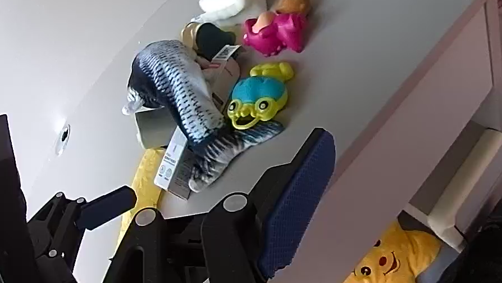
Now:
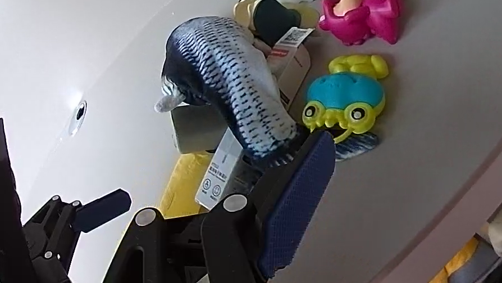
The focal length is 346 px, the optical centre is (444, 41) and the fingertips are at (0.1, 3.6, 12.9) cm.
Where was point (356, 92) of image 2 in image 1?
[263, 90]
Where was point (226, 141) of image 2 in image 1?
[175, 136]
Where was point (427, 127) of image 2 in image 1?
[317, 115]
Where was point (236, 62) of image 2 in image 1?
[179, 72]
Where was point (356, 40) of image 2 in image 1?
[272, 52]
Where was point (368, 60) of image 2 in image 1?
[276, 66]
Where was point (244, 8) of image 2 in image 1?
[188, 32]
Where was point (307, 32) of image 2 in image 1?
[235, 48]
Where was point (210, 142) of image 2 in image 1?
[164, 139]
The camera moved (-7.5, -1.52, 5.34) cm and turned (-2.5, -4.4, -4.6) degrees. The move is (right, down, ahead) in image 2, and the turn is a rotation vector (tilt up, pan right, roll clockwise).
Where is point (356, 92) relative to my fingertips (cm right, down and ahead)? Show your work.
Match in image 1: (263, 90)
Lens distortion: too large to triangulate
Depth ≈ 21.2 cm
Right of the camera = (x - centre x) × depth / focal length = (356 - 444) × 21.2 / 346 = -5.4 cm
Down from the camera = (y - centre y) × depth / focal length = (92 - 41) × 21.2 / 346 = 3.1 cm
From the fingertips = (right, down, depth) - fingertips = (-5.4, 3.1, 21.2) - (0.1, 3.6, 12.9) = (-5.5, -0.5, 8.3) cm
Between the fingers? no
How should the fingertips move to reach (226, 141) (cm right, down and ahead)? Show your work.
Match in image 1: (175, 136)
Lens distortion: too large to triangulate
Depth ≈ 20.2 cm
Right of the camera ≈ -15.5 cm
Down from the camera ≈ 7.1 cm
From the fingertips = (right, down, depth) - fingertips = (-15.5, 7.1, 20.2) - (0.1, 3.6, 12.9) = (-15.6, 3.5, 7.3) cm
Between the fingers? no
